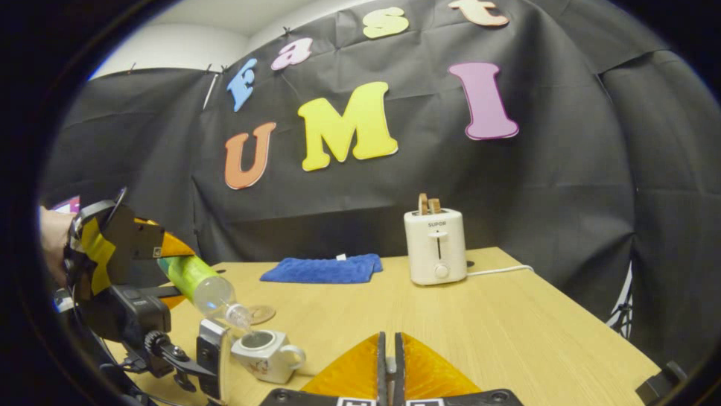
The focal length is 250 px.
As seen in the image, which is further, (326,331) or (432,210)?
(432,210)

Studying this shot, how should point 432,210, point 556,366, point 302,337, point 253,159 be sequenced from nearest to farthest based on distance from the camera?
point 556,366 → point 302,337 → point 432,210 → point 253,159

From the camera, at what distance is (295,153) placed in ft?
3.185

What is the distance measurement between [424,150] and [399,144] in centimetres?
9.0

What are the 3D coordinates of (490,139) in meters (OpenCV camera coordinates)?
(0.380, -0.237, 0.653)

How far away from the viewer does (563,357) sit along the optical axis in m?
0.144

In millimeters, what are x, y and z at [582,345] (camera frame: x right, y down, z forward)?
(265, 176, 148)

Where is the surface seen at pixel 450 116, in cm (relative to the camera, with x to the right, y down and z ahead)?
(26.6, -32.1, 69.5)

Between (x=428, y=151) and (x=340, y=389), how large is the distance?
74.7 centimetres

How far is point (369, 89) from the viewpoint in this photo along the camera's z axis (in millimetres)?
832

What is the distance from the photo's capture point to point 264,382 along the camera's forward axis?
19.5 centimetres

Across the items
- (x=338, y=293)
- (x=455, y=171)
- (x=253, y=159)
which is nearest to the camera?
(x=338, y=293)

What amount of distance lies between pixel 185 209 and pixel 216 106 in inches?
31.13

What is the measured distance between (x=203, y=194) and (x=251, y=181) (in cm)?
45.6

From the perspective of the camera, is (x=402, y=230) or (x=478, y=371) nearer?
(x=478, y=371)

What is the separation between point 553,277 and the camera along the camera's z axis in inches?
22.54

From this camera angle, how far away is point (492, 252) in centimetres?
66.5

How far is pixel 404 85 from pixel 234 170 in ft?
2.991

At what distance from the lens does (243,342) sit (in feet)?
0.701

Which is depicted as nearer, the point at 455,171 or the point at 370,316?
the point at 370,316

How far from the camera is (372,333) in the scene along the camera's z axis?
314 millimetres

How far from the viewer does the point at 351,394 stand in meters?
0.066

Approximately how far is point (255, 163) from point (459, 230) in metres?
0.970
